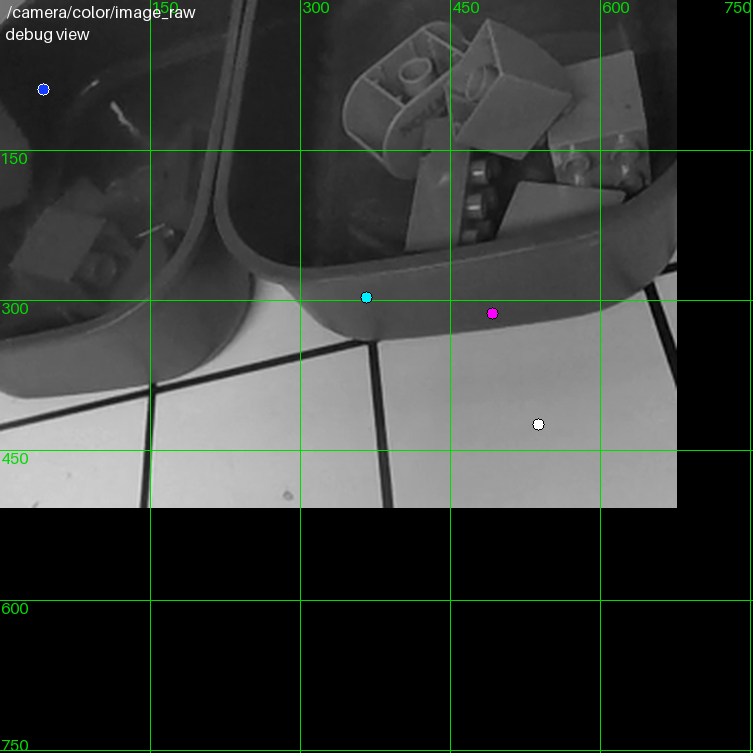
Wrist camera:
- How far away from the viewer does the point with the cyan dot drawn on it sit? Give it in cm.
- roughly 26.7 cm
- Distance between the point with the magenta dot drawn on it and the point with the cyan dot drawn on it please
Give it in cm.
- roughly 4.5 cm
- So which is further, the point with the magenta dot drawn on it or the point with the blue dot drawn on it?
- the point with the blue dot drawn on it
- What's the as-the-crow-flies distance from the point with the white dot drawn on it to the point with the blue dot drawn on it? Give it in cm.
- roughly 33.8 cm
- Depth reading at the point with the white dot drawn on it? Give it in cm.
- roughly 27.2 cm
